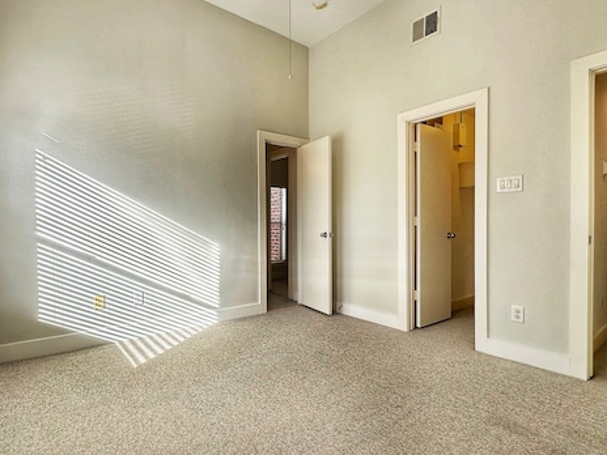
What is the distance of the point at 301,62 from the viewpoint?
4162 millimetres

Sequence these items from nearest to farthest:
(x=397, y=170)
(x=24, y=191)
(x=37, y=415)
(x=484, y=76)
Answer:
(x=37, y=415)
(x=24, y=191)
(x=484, y=76)
(x=397, y=170)

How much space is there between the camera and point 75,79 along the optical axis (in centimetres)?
251

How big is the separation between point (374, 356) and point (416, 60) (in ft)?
8.48

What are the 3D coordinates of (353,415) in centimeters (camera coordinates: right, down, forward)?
(25, 97, 176)

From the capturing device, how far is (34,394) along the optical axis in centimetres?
184

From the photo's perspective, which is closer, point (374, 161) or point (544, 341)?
point (544, 341)

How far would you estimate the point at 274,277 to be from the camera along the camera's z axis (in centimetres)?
618

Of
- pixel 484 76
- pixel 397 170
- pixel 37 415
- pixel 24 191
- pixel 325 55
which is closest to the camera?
pixel 37 415

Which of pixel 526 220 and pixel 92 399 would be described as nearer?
pixel 92 399

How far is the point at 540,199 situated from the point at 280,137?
2545mm

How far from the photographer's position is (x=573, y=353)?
234cm

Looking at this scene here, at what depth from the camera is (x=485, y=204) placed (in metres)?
2.70

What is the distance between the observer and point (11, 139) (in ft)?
7.35

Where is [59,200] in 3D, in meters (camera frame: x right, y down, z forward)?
(-1.91, -0.21, 2.43)

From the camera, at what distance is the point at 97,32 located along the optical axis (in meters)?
2.63

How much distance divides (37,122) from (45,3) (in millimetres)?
924

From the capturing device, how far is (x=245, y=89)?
3.62 metres

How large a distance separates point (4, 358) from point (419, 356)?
304cm

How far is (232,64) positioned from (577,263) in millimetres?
3412

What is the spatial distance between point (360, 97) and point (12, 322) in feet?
12.1

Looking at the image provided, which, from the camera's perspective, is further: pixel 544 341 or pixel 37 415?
pixel 544 341

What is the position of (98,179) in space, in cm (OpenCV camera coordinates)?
(-171, -40, 262)
